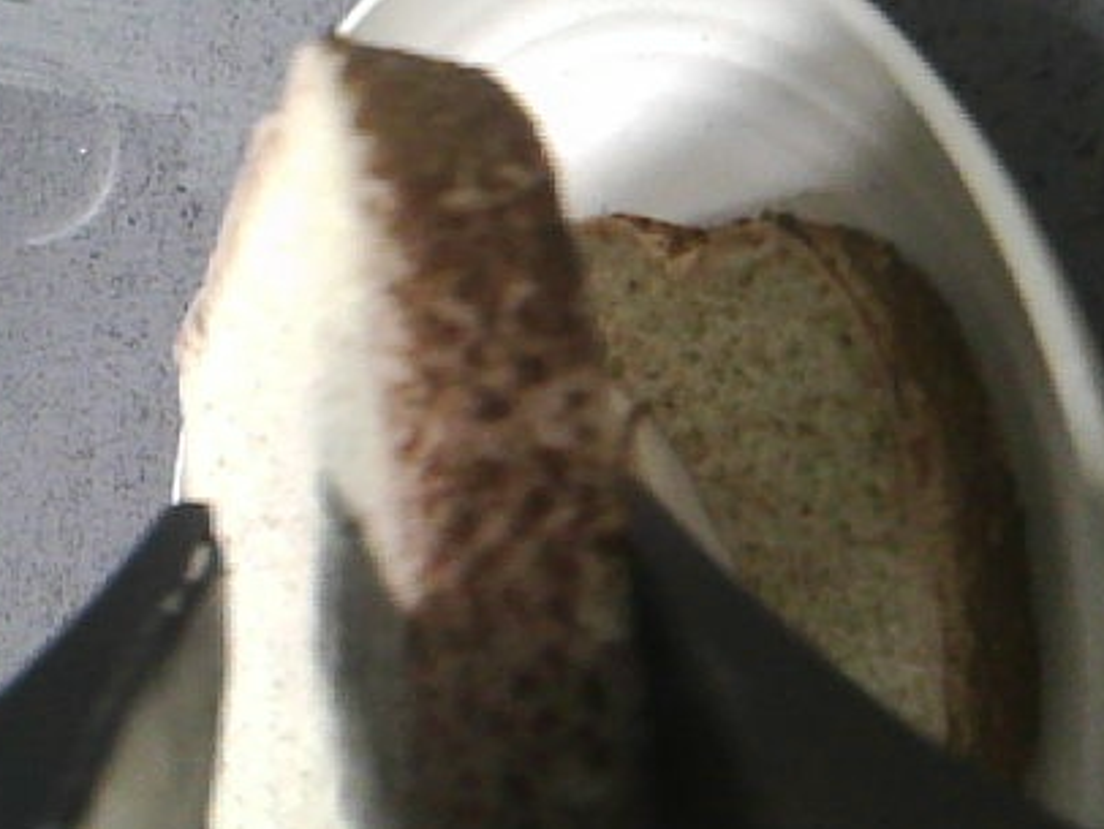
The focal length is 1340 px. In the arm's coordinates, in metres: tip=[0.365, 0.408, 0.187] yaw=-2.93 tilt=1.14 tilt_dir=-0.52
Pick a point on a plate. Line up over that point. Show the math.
Plate: at (705, 80)
Where the gripper would land: (420, 594)
Gap right in the picture ~ -0.017 m, ignoring height (the point only appears right of the landing spot because of the viewpoint)
Gap up in the picture ~ 0.066 m
Picture right, in the arm's axes = (cos(yaw), sin(yaw)) = (cos(-2.93), sin(-2.93)) = (-0.978, -0.210)
Picture up, in the arm's axes = (-sin(yaw), cos(yaw)) = (0.210, -0.978)
Move = gap right * picture right + gap up * picture up = -0.017 * (-0.978, -0.210) + 0.066 * (0.210, -0.978) = (0.030, -0.061) m
Goal = tip + move = (0.365, 0.408) + (0.030, -0.061) = (0.395, 0.347) m
Length of the move = sqrt(0.030**2 + (-0.061)**2) = 0.068 m
Lined up to begin with (within 0.02 m)? 0.068 >= 0.02, so no
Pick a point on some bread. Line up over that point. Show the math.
Bread: at (795, 360)
Where the gripper would land: (420, 594)
Gap right in the picture ~ 0.002 m
Gap up in the picture ~ 0.024 m
Picture right, in the arm's axes = (cos(yaw), sin(yaw)) = (cos(-2.93), sin(-2.93)) = (-0.978, -0.210)
Picture up, in the arm's axes = (-sin(yaw), cos(yaw)) = (0.210, -0.978)
Move = gap right * picture right + gap up * picture up = 0.002 * (-0.978, -0.210) + 0.024 * (0.210, -0.978) = (0.003, -0.024) m
Goal = tip + move = (0.365, 0.408) + (0.003, -0.024) = (0.368, 0.384) m
Length of the move = sqrt(0.003**2 + (-0.024)**2) = 0.024 m
Lined up to begin with (within 0.02 m)? 0.024 >= 0.02, so no
